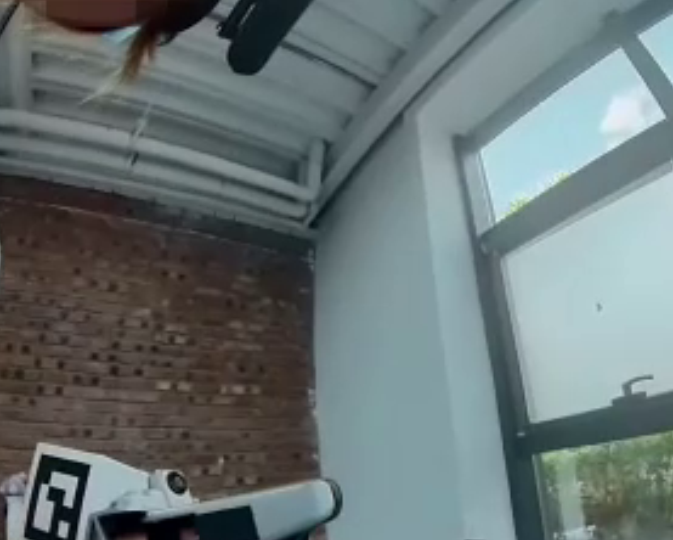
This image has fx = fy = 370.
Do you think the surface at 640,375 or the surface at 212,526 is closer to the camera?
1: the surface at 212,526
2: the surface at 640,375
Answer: 1
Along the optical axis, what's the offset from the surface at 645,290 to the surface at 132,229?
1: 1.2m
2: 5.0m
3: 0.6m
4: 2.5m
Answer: 1
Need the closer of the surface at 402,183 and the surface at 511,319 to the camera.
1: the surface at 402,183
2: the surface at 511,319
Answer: 2
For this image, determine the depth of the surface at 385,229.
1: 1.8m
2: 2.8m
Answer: 1
